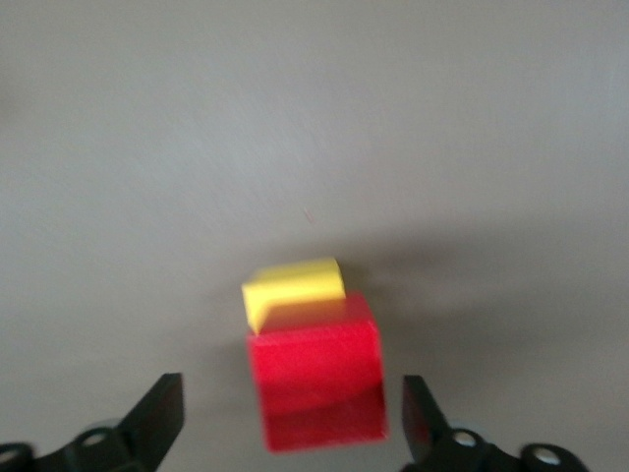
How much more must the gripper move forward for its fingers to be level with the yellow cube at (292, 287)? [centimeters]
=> Roughly 5.0 centimeters.
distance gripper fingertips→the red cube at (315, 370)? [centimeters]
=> roughly 1.3 centimeters
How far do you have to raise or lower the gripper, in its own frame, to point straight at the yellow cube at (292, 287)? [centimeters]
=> 3.2 centimeters up.
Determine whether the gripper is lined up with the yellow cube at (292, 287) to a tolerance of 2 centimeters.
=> no
